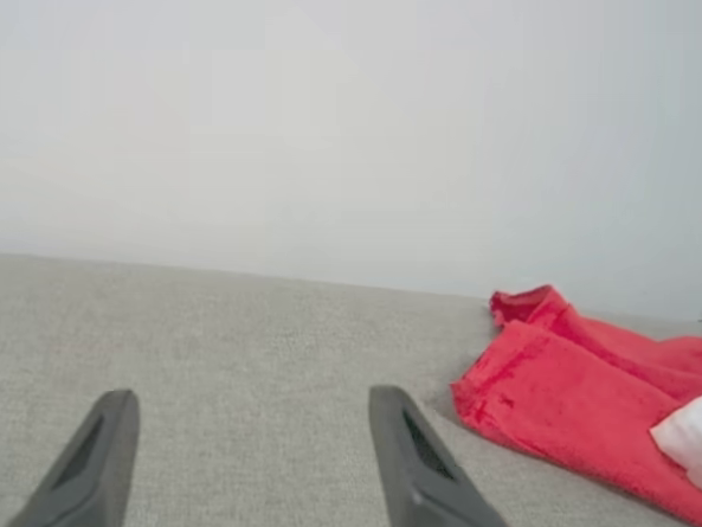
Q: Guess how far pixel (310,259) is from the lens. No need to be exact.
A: Approx. 0.65 m
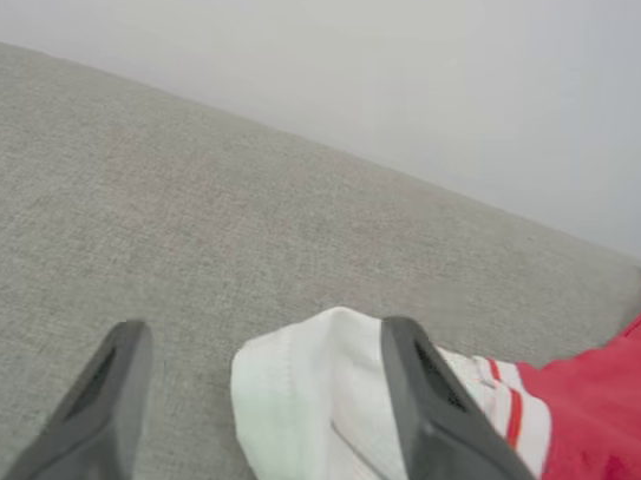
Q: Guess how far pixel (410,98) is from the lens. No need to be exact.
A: Approx. 0.56 m
